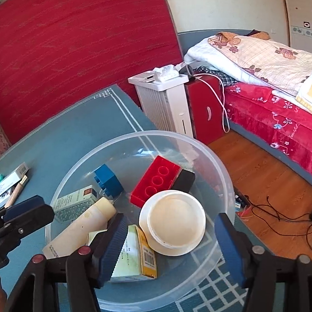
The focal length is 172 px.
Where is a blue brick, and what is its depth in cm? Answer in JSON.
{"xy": [109, 178], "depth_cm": 19.6}
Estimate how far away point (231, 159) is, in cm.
117.3
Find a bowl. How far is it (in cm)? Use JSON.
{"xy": [219, 177], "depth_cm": 17.2}
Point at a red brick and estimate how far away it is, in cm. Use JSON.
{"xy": [156, 178], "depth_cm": 18.7}
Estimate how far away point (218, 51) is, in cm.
112.0
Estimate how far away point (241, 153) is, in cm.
119.5
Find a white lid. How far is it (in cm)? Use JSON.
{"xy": [173, 221], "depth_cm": 14.7}
